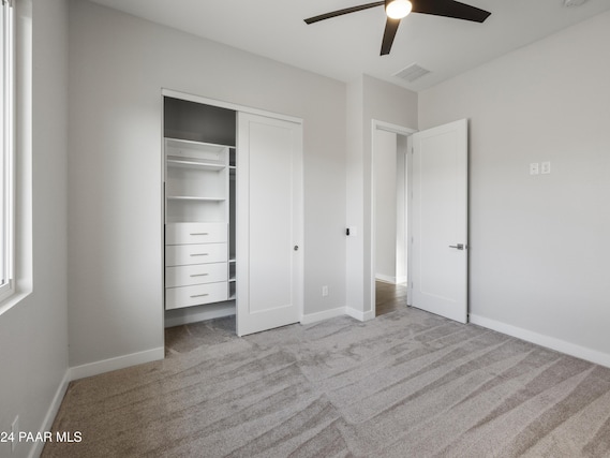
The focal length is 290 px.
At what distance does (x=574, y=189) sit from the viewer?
2.42 metres

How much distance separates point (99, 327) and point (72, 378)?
38 cm

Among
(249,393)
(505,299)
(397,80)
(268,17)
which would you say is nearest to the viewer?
(249,393)

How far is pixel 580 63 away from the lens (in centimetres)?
237

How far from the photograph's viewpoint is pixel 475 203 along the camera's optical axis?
319 cm

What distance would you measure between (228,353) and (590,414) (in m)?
2.64

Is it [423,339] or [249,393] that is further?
[423,339]

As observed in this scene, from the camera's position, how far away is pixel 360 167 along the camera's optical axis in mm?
3381

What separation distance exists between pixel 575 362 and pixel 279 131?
3.48 meters

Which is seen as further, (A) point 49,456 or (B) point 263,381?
(B) point 263,381

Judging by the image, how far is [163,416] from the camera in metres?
1.81

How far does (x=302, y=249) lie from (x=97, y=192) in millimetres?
1947

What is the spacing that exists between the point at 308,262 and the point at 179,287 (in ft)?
4.55

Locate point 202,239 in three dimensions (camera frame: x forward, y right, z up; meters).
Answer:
(3.13, -1.09, -0.11)

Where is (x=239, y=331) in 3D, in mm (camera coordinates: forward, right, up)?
(2975, -661, -1055)

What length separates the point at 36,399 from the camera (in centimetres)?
155

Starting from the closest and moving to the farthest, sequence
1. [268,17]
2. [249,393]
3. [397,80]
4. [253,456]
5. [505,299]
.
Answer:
[253,456] → [249,393] → [268,17] → [505,299] → [397,80]

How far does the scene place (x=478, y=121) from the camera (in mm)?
3145

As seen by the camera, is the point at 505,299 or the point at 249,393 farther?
the point at 505,299

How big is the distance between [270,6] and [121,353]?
9.99ft

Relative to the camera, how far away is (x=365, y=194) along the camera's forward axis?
3376 mm

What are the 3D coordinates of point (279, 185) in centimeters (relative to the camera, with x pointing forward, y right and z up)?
(315, -27, 48)

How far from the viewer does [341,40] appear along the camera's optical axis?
107 inches
